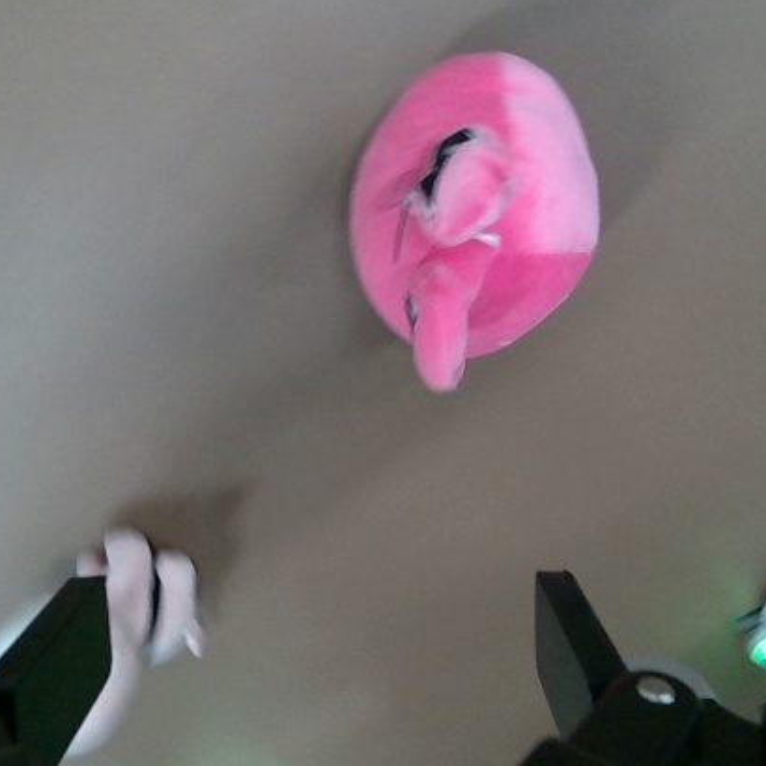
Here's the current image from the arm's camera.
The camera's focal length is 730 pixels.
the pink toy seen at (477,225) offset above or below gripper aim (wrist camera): 8 centimeters up.
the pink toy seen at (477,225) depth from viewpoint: 34 centimeters.
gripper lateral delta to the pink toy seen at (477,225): 6 centimeters right.
